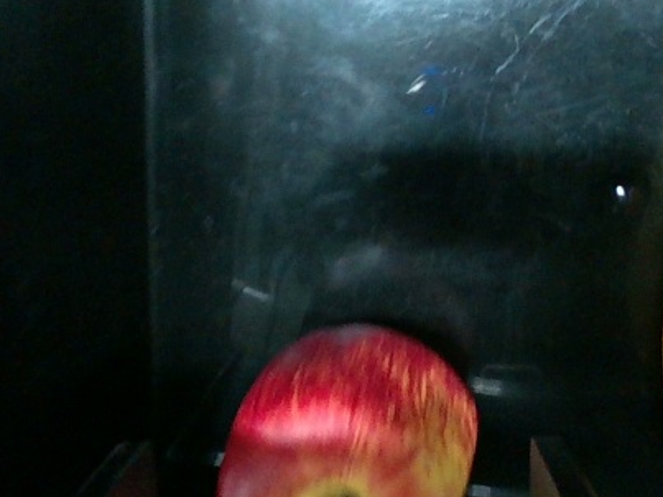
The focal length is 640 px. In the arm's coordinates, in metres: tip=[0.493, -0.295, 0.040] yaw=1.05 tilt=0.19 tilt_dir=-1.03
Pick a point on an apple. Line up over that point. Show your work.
Apple: pixel (343, 478)
Going straight down, the gripper lands at: (346, 454)
Offset right in the picture ≈ 0.001 m
Offset up in the picture ≈ 0.003 m
Picture right, in the arm's axes = (cos(yaw), sin(yaw)) = (cos(1.05), sin(1.05)) = (0.498, 0.867)
Picture up, in the arm's axes = (-sin(yaw), cos(yaw)) = (-0.867, 0.498)
Move = offset right · picture right + offset up · picture up = 0.001 · (0.498, 0.867) + 0.003 · (-0.867, 0.498) = (-0.002, 0.002) m
Goal = tip + move = (0.493, -0.295) + (-0.002, 0.002) = (0.491, -0.293) m
Length of the move = √((-0.002)² + 0.002²) = 0.003 m
Lined up to begin with (within 0.02 m)? 0.003 < 0.02, so yes
